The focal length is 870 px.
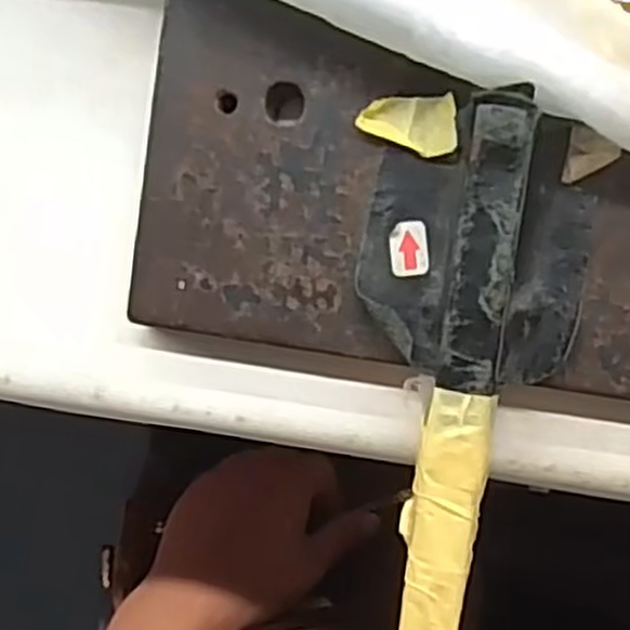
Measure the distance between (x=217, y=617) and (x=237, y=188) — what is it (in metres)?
0.245

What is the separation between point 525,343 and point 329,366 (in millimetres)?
50

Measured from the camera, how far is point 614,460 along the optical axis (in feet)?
0.694

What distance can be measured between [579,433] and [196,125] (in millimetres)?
125

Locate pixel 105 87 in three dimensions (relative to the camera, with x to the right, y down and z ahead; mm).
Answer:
(-55, -60, 247)

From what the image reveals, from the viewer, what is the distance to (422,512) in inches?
7.36

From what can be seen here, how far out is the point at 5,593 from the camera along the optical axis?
1893mm

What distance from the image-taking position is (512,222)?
0.185 metres

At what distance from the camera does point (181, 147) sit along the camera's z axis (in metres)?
0.229

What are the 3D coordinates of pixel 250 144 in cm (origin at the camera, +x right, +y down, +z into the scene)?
(-1.5, -4.2, 22.4)

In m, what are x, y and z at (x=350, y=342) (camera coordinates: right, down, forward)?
(0.009, 0.007, 0.217)

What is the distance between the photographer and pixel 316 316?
0.219 meters

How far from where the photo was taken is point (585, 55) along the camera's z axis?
0.597ft

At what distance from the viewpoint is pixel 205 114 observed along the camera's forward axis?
0.227 metres

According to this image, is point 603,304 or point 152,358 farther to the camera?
point 152,358

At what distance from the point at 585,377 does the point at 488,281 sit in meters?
0.040

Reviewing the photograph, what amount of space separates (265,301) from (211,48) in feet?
0.212

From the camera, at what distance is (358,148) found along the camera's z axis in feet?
0.715

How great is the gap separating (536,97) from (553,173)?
0.82 inches
